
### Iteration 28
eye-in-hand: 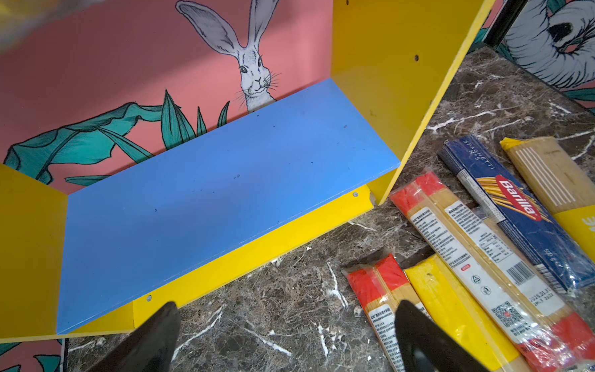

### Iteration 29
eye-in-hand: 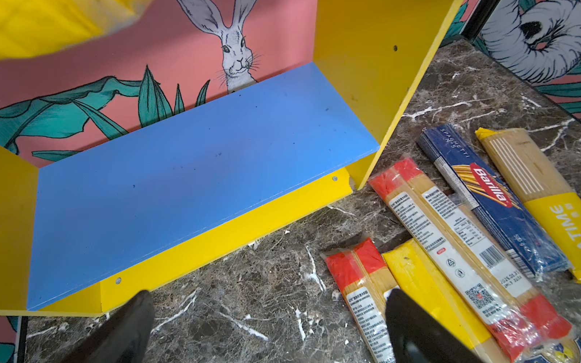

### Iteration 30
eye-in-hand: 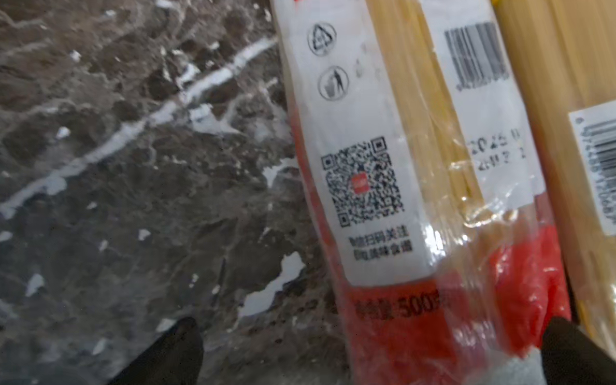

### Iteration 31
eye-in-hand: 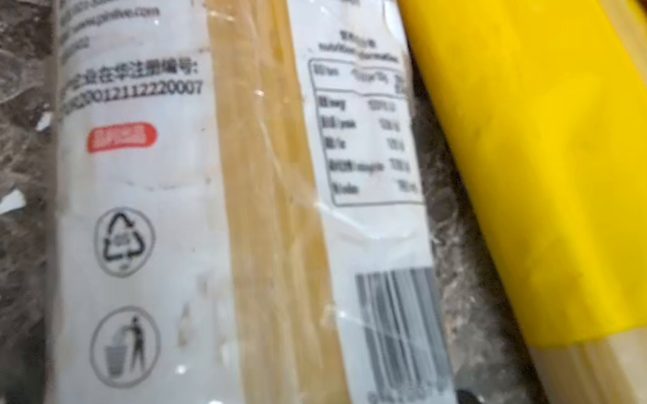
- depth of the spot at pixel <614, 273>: 0.115 m.
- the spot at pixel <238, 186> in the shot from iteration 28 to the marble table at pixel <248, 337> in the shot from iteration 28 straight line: 0.236 m.
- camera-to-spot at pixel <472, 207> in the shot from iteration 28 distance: 0.430 m.
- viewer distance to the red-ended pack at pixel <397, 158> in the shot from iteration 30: 0.105 m.
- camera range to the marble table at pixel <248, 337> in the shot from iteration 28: 0.368 m.
